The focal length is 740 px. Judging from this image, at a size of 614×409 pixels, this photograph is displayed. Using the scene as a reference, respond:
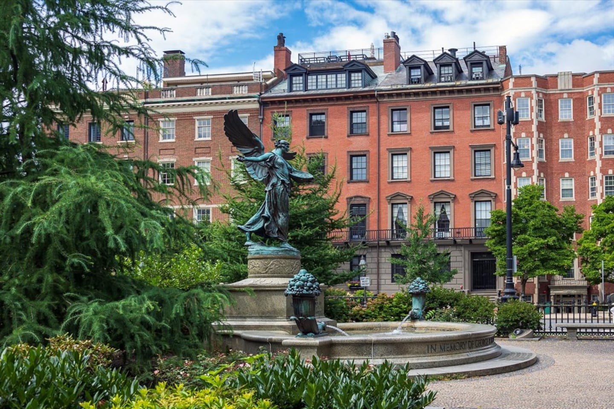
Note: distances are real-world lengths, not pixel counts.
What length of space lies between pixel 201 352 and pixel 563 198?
3937 cm

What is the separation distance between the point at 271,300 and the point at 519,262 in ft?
97.5

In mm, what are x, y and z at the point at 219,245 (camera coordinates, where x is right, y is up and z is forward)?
(-2758, -1281, 23438)

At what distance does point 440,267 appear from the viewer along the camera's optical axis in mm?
38688

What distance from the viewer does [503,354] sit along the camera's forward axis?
13672 millimetres

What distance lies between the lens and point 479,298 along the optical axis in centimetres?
2080

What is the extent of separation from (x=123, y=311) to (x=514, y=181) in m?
39.1

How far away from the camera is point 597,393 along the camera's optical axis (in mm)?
10109

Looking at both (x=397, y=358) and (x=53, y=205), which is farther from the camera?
(x=397, y=358)

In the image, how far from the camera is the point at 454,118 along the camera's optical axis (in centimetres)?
4541

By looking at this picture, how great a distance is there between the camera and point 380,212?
151ft

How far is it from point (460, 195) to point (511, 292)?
23.7 meters

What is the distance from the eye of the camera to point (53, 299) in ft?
29.8

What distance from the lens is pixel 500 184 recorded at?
44.6 metres

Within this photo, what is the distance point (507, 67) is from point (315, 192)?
2763cm

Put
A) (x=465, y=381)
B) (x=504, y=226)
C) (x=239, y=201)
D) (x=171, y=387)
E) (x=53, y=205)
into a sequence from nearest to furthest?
(x=171, y=387) → (x=53, y=205) → (x=465, y=381) → (x=239, y=201) → (x=504, y=226)

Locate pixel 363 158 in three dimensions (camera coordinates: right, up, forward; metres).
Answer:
(3.59, 2.95, 47.06)

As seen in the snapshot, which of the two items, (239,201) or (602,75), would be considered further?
(602,75)

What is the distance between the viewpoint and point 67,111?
1025cm

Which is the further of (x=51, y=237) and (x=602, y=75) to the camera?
(x=602, y=75)

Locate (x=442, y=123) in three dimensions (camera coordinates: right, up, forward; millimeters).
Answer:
(8391, 5006, 45781)

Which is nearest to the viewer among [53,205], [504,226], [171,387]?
[171,387]

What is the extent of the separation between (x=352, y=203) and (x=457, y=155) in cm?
712
